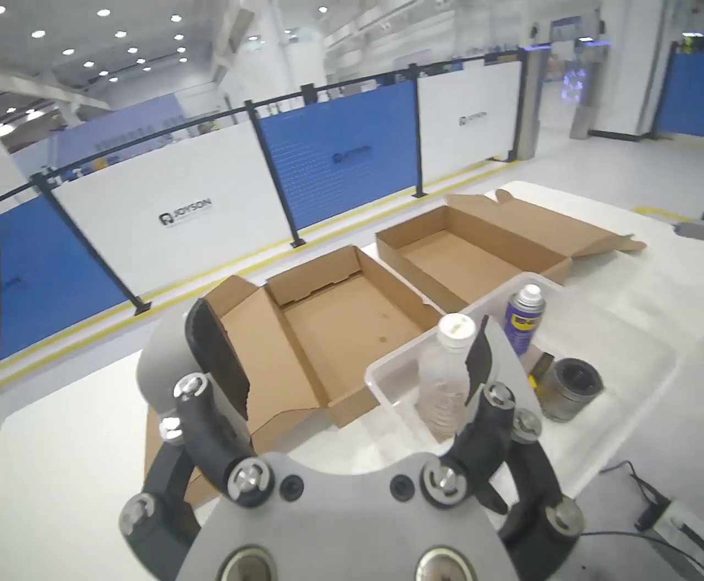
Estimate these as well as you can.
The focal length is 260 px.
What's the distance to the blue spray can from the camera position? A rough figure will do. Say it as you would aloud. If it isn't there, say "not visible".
thirty-four centimetres
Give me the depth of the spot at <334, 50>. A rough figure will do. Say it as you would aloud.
two hundred sixty-six centimetres
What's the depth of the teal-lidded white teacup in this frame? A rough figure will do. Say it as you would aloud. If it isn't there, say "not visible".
not visible
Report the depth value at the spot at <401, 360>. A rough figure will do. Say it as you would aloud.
thirty-two centimetres
